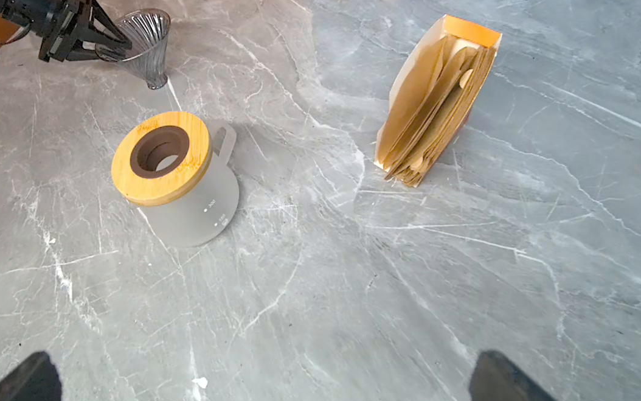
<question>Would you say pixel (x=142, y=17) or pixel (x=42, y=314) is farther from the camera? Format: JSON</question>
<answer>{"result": "pixel (x=142, y=17)"}</answer>
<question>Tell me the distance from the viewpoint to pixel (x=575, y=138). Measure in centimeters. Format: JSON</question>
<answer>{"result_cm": 45.2}</answer>
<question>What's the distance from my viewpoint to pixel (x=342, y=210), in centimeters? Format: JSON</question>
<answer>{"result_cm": 43.8}</answer>
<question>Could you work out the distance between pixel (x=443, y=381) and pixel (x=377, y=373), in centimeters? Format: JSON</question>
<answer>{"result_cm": 5.0}</answer>
